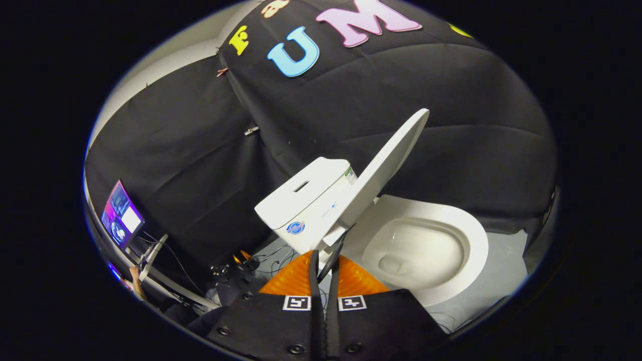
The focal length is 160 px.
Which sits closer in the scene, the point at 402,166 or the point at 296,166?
the point at 402,166

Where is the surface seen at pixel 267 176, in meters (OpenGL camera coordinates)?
(-0.435, 0.089, -1.190)

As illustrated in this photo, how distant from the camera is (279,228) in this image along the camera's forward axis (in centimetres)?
42.4

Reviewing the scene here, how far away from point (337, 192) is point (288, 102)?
2.347ft

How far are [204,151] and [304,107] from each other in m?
0.733

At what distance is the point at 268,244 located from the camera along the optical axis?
1.331m

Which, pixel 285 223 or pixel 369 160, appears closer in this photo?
pixel 285 223

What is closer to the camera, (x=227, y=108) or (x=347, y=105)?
(x=347, y=105)

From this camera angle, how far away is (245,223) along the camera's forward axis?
1100 millimetres

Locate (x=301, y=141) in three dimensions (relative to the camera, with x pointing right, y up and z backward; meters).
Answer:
(-0.151, 0.339, -1.015)

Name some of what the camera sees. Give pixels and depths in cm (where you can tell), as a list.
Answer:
- tank (306,197): 48.1 cm
- toilet lid (388,165)
- lit screen (120,212)
- bowl (423,247)
- black cloth wall (451,89)

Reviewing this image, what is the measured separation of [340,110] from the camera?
688mm

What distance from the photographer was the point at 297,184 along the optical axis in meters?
0.570

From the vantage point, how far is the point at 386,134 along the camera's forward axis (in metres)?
0.633

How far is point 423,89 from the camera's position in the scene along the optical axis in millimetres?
396

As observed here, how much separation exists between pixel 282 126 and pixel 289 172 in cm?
38.6

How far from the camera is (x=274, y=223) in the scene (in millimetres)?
426

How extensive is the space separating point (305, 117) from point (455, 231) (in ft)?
2.988
